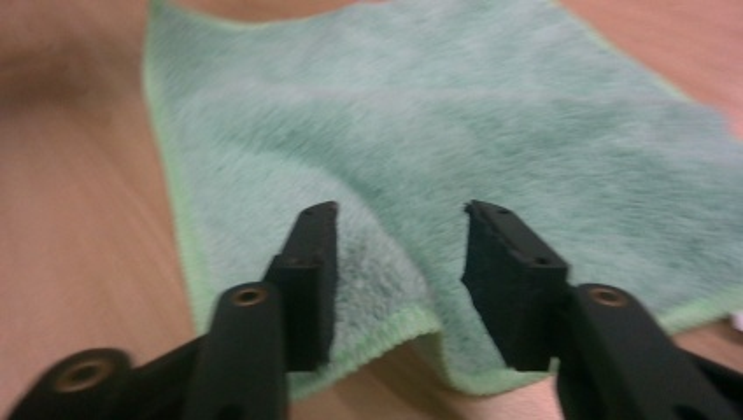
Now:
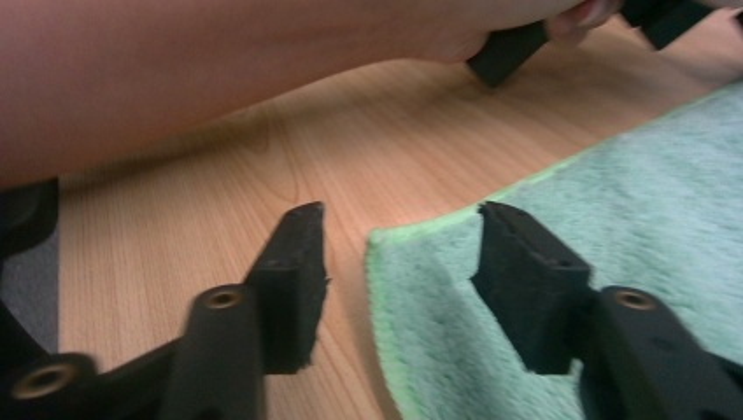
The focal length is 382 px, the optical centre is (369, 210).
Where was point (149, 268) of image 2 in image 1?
out of view
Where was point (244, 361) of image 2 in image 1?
on the gripper
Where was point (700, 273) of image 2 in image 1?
[326, 82]
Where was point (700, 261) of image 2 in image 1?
[328, 76]
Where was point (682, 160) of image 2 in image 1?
[341, 28]
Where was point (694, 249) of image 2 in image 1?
[328, 71]
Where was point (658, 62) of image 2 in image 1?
out of view
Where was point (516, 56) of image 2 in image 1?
out of view
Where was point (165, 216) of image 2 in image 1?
out of view
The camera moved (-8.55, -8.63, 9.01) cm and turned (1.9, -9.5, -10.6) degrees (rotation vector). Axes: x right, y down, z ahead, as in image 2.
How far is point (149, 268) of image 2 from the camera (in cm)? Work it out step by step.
Same point in image 1: out of view, so can't triangulate
Depth by eye ≈ 15.4 cm
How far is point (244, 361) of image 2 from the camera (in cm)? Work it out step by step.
Same point in image 1: it moves with the camera, so can't triangulate
Depth by eye ≈ 5.3 cm
